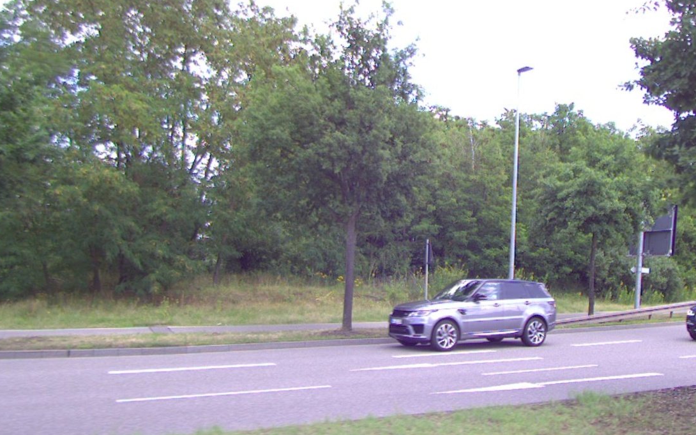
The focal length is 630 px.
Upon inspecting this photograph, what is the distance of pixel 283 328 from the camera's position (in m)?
18.6

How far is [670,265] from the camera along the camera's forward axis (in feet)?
114

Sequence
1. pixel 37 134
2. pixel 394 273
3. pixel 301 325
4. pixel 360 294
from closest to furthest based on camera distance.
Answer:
pixel 37 134, pixel 301 325, pixel 360 294, pixel 394 273

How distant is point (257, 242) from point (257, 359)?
88.5 ft

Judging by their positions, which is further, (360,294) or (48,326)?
(360,294)

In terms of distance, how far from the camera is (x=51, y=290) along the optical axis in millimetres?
28468

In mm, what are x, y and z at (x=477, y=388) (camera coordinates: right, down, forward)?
(1929, 2441, 9023)

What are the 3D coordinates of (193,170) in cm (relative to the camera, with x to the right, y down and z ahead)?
(-617, -174, 2646)

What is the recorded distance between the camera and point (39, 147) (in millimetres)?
14777

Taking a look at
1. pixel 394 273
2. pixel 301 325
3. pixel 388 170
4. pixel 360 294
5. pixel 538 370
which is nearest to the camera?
pixel 538 370

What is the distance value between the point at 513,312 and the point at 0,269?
19063 mm

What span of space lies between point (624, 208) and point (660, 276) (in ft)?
35.4

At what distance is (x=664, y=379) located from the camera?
9.78 m

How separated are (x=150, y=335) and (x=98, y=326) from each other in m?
3.07

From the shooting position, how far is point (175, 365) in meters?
12.5

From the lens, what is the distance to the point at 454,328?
607 inches

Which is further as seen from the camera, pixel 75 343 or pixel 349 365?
pixel 75 343

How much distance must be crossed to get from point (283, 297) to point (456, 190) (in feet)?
35.4

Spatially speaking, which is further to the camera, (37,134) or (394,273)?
(394,273)

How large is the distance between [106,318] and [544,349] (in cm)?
1349

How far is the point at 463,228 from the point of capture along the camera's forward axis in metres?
32.3

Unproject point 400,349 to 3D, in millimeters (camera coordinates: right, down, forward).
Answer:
(1278, 3083, 15080)

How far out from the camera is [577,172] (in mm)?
23238
